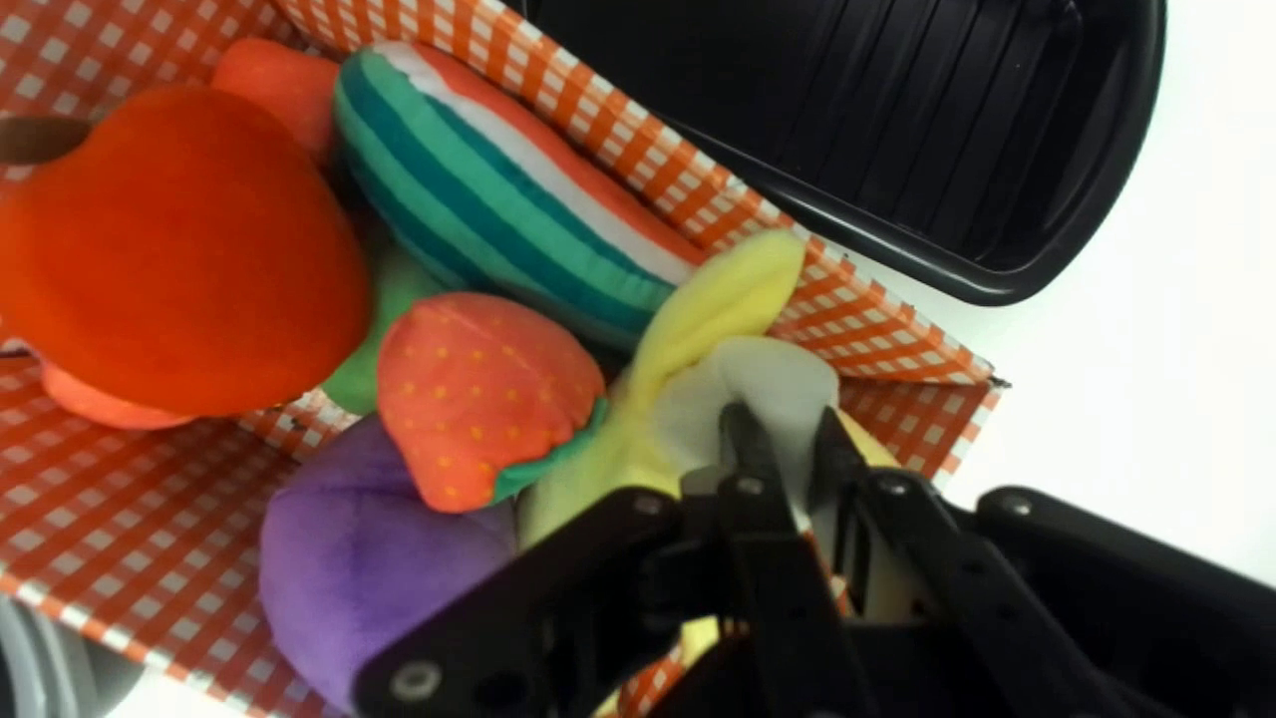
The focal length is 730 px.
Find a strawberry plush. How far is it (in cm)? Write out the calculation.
Position in the image: (478, 388)
Edge pixels: (390, 436), (576, 340)
Size in the image = √((576 − 390)² + (436 − 340)²) = 209 px
Real size ≈ 5.0 cm
Depth = focal length × real size / size in the image = 730 × 5.0 / 209 = 17.5 cm
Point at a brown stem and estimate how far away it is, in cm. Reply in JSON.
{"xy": [38, 139], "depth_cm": 15.6}
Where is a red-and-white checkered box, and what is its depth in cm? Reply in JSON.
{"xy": [608, 121], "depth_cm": 18.8}
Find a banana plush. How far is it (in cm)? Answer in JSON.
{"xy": [598, 459], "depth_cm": 18.2}
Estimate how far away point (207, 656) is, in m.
0.185
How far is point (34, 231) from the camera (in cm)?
14.4
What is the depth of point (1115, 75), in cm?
28.4
